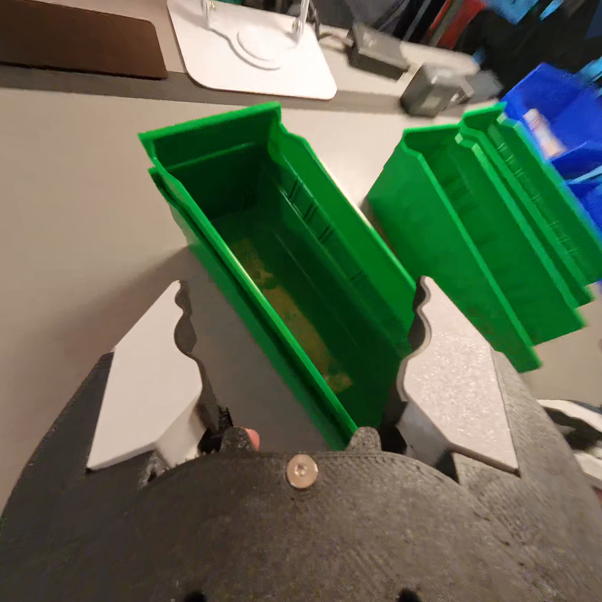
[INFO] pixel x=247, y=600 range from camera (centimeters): 3.7
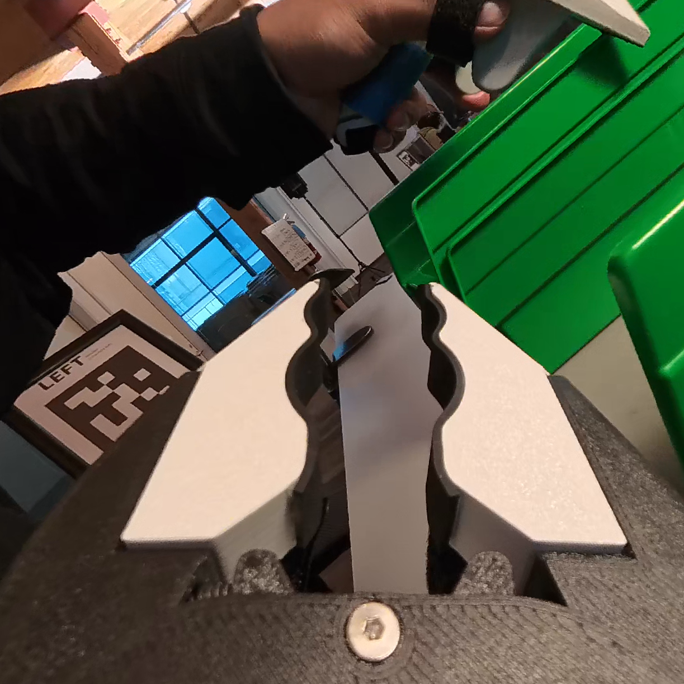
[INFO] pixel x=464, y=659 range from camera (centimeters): 4.9
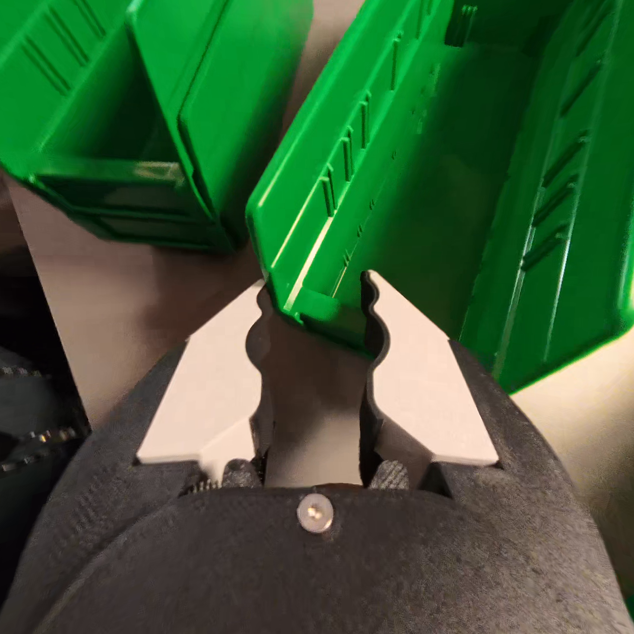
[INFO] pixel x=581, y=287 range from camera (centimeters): 8.7
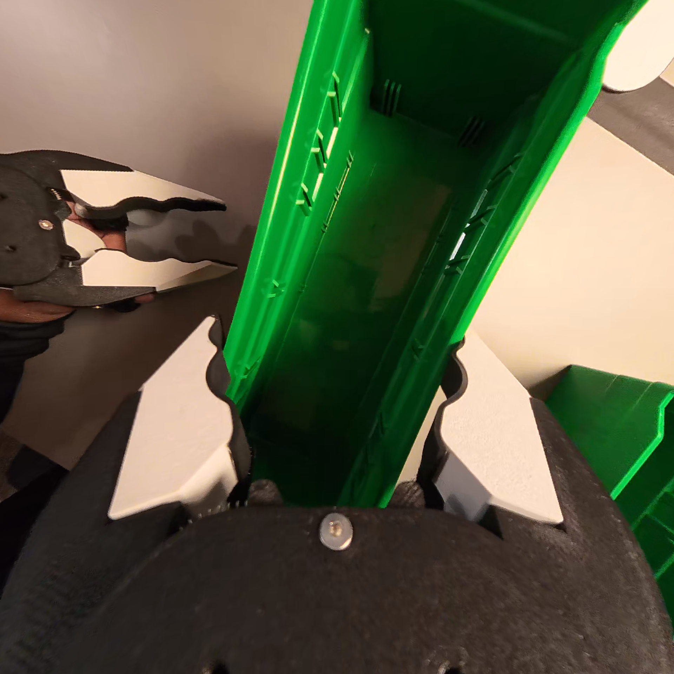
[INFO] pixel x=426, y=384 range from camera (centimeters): 12.5
